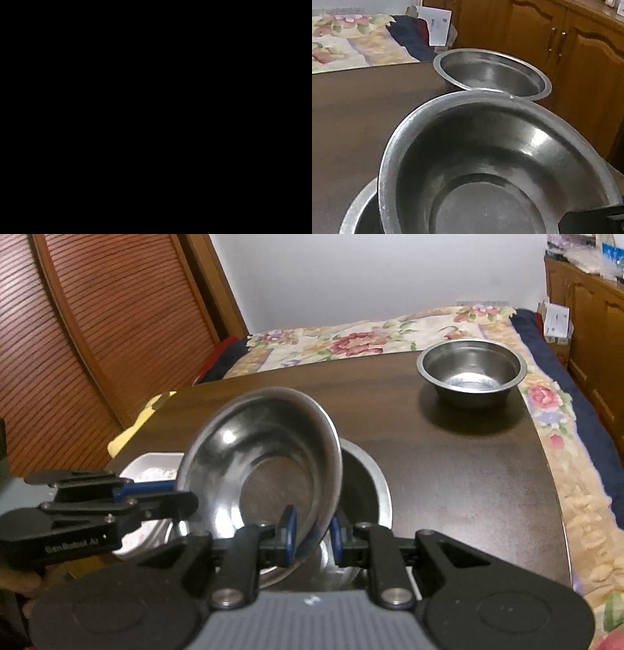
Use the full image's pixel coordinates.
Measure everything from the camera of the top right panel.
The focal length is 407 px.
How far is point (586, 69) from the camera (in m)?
1.395
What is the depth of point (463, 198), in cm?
21.2
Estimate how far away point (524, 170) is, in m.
0.223
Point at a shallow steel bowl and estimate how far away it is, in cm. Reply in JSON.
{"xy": [491, 182], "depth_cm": 22.2}
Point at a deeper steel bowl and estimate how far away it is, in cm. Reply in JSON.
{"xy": [491, 74], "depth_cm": 48.1}
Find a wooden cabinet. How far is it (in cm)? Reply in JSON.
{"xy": [556, 29], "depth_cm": 147.9}
